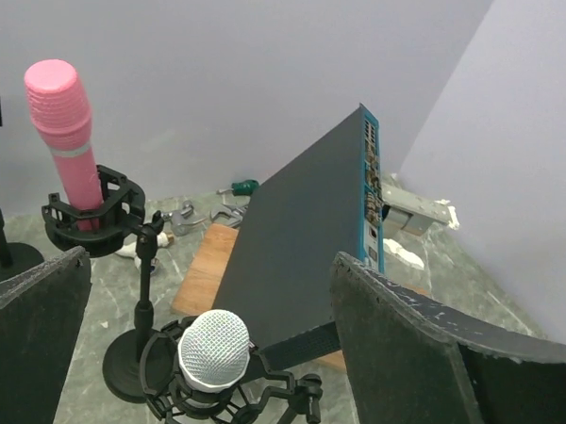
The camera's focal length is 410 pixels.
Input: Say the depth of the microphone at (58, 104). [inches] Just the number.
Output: 11.4
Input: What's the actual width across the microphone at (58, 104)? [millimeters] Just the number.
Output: 36
